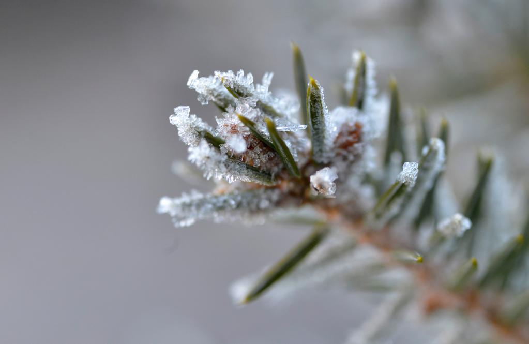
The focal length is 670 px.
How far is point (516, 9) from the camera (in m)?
0.10
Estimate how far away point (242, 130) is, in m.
0.06
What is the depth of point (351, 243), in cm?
7.9
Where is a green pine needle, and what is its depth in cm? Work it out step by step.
Position in the image: (432, 192)
Endpoints: (418, 227), (443, 118)
Span in pixels = sqrt((443 - 418)^2 + (227 - 118)^2) = 112 px
Actual span ≈ 1.3 cm
Depth = focal length * actual span / span in pixels = 670 * 1.3 / 112 = 7.8 cm
